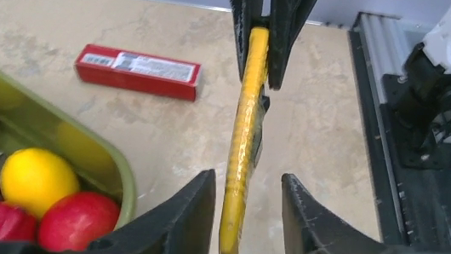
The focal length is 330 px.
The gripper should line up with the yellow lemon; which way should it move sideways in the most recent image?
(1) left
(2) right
(1) left

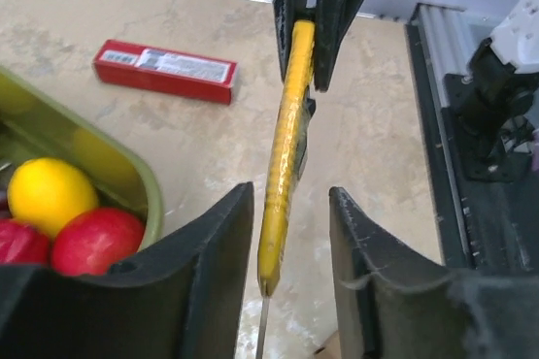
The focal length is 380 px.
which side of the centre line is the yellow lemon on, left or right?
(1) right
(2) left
(2) left

